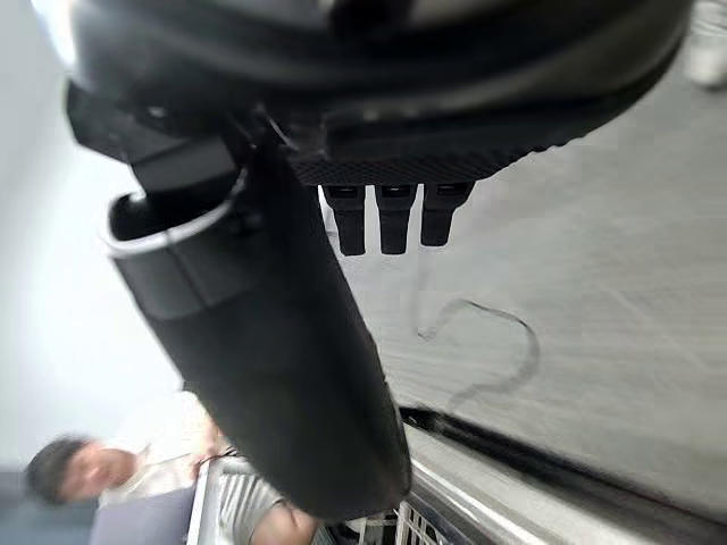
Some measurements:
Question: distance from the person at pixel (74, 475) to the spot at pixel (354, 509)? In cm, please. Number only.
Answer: 156.5

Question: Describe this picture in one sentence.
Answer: Large black parts of a device fill the foreground, with a pale grey surface and a thin dark line across it behind them, and a blurry dark-haired person appearing sideways at the lower left.

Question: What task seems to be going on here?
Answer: No clear task can be made out, as nothing is plainly being gripped or moved.

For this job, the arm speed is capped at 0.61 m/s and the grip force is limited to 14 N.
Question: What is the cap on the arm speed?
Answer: 0.61 m/s

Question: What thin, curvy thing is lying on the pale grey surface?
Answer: A thin dark cable or cord is lying on the pale grey surface.

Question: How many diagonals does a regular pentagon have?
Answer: Five

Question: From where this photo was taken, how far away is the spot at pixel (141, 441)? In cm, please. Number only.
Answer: 128.1

